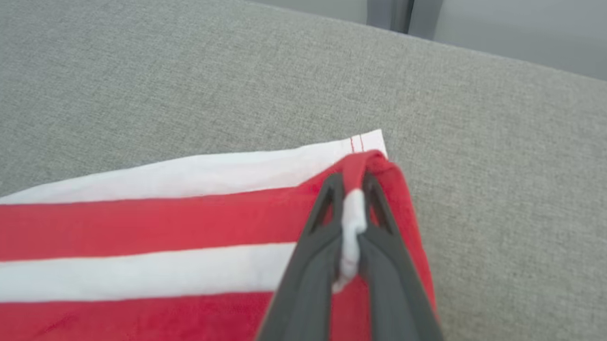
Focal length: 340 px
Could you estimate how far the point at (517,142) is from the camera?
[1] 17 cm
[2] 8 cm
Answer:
1
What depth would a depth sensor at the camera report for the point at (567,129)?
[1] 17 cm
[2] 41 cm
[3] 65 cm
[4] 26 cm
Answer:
1
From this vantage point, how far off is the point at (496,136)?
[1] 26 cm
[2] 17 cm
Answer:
2
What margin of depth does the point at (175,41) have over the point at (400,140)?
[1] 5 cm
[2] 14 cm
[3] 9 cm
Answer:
1
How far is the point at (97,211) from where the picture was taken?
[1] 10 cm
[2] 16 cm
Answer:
2
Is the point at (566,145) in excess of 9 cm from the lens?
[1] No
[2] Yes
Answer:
2
